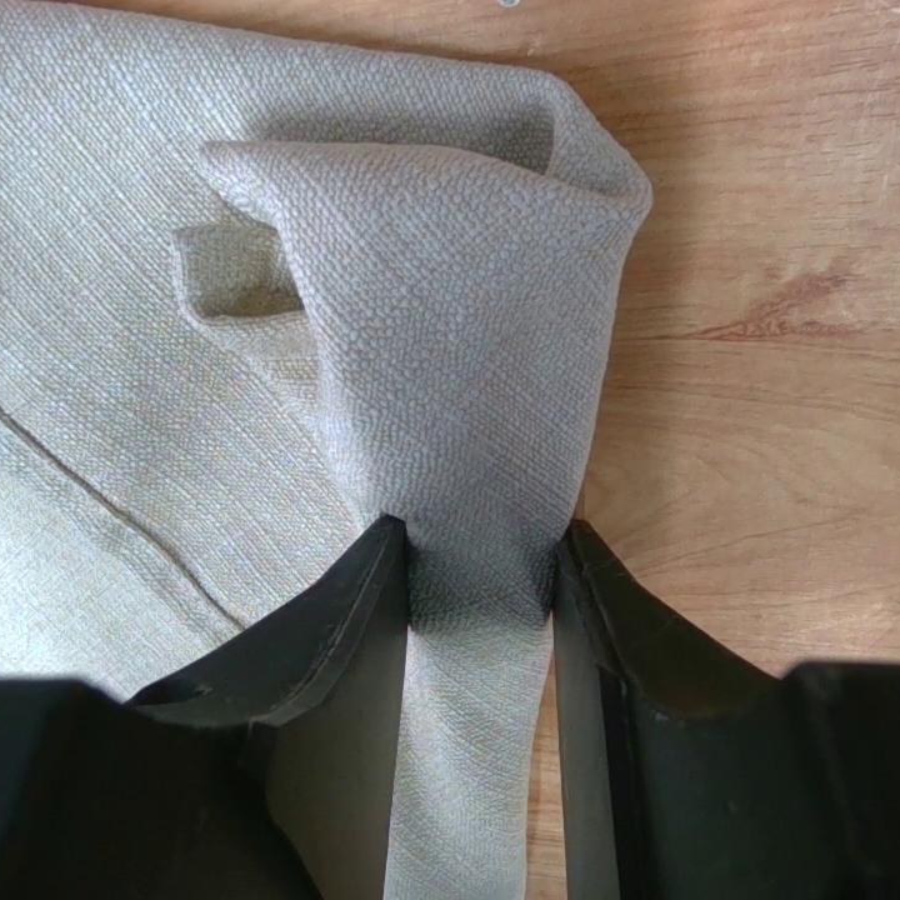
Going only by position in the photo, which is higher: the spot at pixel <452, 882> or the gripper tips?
The gripper tips are higher in the photo.
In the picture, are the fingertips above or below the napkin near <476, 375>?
In the picture, the fingertips are below the napkin near <476, 375>.
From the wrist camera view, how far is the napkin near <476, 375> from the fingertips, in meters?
0.041 m away.
